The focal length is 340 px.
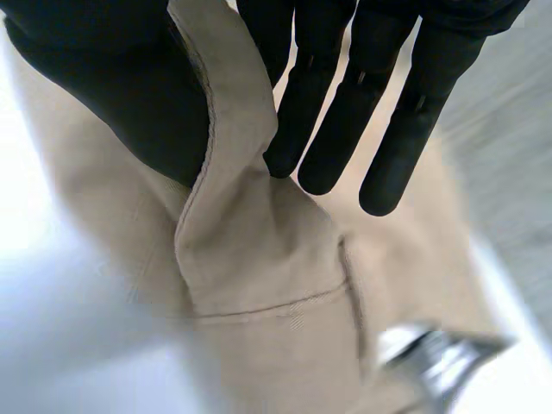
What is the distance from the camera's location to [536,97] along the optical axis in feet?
1.61

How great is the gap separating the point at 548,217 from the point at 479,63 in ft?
0.86

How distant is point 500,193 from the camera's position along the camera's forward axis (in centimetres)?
52.0

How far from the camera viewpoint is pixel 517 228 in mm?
502

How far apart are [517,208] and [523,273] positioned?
0.10 metres

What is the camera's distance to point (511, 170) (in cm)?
51.0

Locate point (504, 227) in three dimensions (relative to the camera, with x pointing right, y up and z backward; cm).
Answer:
(35.4, -3.5, -51.5)

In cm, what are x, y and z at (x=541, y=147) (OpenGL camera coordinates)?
(38.7, 8.2, -48.5)

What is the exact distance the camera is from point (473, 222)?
54.6cm

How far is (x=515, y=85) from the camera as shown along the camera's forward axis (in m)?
0.51

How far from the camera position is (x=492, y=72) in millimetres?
532

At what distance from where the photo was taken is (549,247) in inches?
18.69

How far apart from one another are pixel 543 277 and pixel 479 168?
182mm

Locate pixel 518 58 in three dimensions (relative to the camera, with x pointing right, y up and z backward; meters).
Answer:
(0.370, 0.220, -0.507)

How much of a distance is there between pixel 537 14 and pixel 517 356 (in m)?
0.48

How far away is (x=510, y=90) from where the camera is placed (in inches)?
20.25
